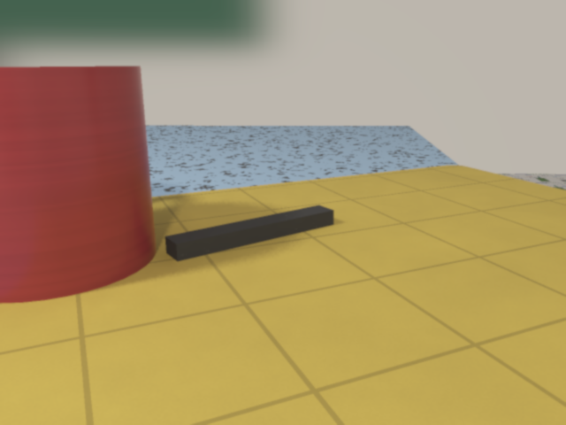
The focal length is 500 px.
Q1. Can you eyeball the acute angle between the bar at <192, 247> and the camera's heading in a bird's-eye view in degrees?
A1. 56°.

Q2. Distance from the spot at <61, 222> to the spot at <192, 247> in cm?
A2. 6cm.

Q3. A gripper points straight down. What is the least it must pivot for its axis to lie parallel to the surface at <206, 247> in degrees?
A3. 0°.

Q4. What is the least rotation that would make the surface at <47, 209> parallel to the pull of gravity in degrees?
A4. 0°.

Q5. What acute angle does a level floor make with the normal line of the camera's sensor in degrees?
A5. 16°.

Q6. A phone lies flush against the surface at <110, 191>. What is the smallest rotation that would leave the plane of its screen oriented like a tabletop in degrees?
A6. 90°.

